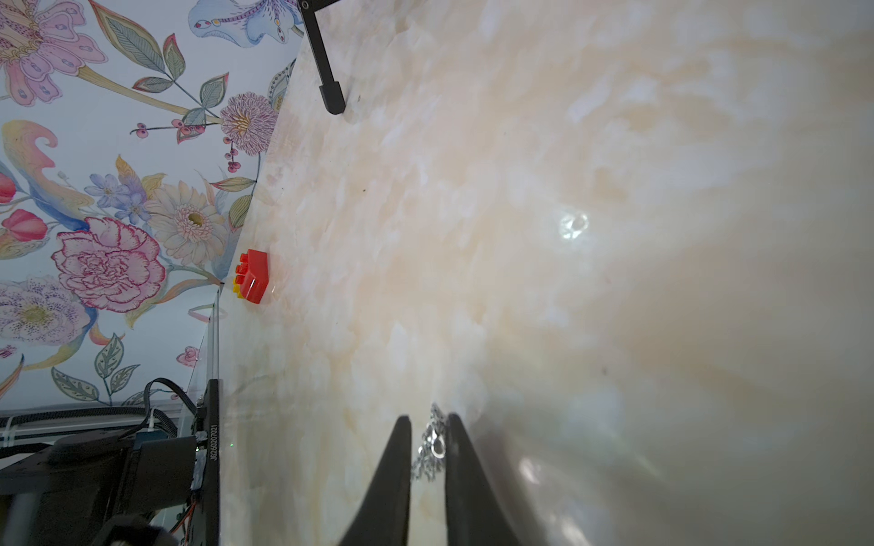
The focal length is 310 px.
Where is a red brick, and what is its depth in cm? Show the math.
Position in the image: (251, 276)
Opposite edges: (246, 299), (257, 251)
Size in the image = sqrt((257 - 246)^2 + (299 - 251)^2) = 49 px
Physical size ≈ 5.1 cm
Distance from the camera = focal length * physical size / size in the image = 310 * 5.1 / 49 = 32.3 cm
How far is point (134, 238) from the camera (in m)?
0.493
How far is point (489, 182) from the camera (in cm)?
11.3
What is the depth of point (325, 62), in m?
0.232
